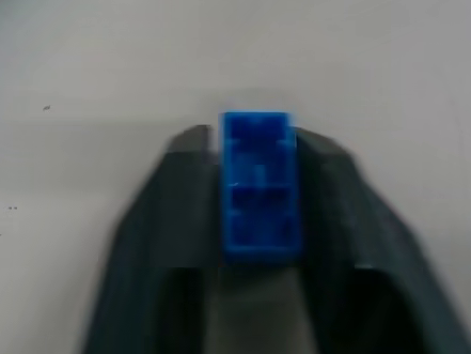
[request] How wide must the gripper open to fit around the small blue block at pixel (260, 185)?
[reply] 1.5 cm.
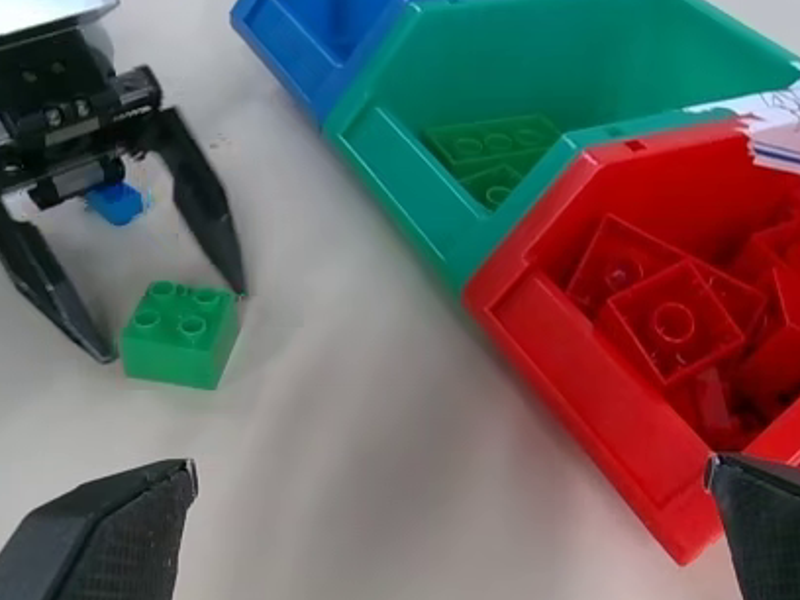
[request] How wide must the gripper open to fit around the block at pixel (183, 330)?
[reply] 3.6 cm.
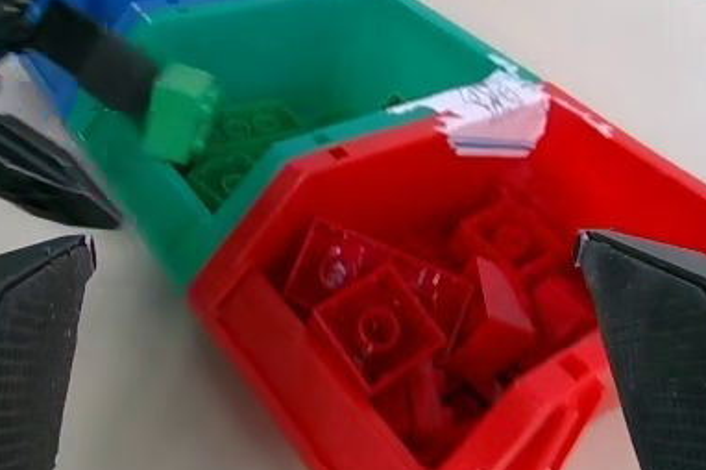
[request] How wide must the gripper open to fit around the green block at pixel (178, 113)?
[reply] 2.4 cm.
